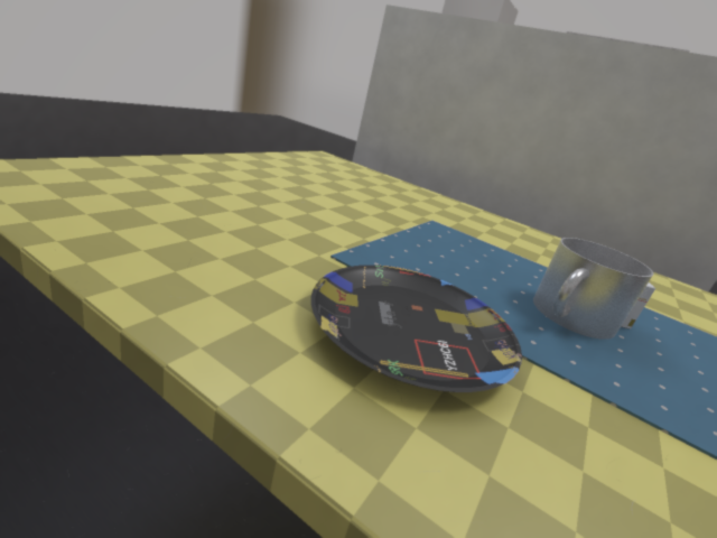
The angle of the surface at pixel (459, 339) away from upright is 90 deg.
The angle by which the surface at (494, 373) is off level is 29 deg.
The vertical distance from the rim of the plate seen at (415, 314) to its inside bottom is 1.0 cm.
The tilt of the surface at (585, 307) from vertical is 1 deg.
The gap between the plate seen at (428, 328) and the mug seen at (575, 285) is 5.5 cm.
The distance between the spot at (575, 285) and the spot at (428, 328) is 14.0 cm.
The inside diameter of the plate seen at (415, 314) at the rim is 16.2 cm.
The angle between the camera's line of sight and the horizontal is 25 deg.
